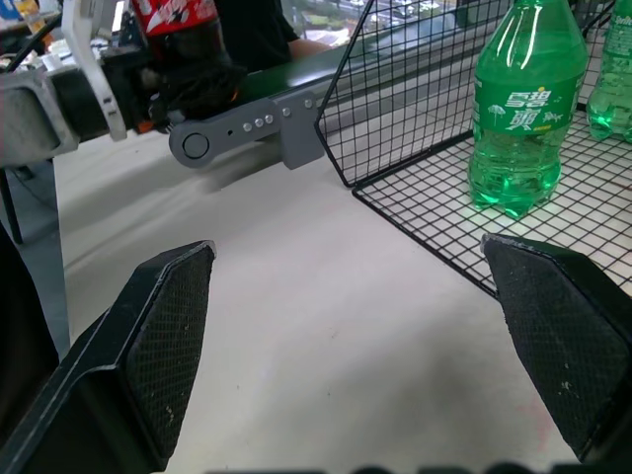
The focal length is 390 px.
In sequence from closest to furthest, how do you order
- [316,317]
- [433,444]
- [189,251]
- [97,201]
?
[189,251] < [433,444] < [316,317] < [97,201]

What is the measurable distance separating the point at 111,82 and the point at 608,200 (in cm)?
35.5

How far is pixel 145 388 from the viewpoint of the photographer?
0.06 metres

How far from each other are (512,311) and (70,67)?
0.30m

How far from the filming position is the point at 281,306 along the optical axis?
238mm

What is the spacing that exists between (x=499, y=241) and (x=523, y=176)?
0.19 m

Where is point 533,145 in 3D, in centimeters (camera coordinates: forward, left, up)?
(23.7, -13.7, 5.6)

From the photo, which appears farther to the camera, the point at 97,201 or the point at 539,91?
the point at 97,201

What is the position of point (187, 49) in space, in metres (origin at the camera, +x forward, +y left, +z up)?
(0.278, 0.088, 0.134)

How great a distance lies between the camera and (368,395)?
0.608 feet

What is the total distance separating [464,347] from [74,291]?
268 mm

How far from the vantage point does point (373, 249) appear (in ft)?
0.87

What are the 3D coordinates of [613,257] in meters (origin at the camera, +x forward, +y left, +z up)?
(0.229, -0.180, -0.012)

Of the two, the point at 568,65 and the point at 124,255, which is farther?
the point at 124,255

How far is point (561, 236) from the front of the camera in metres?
0.25

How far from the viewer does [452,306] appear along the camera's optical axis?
8.60 inches

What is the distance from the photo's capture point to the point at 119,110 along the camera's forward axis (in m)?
0.27

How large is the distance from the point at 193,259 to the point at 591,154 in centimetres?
35.2

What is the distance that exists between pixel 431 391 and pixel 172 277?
0.492 feet

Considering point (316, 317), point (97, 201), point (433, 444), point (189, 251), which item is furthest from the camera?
point (97, 201)

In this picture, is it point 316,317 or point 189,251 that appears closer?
point 189,251

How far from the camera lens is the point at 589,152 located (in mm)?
320

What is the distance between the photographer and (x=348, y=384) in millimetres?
192
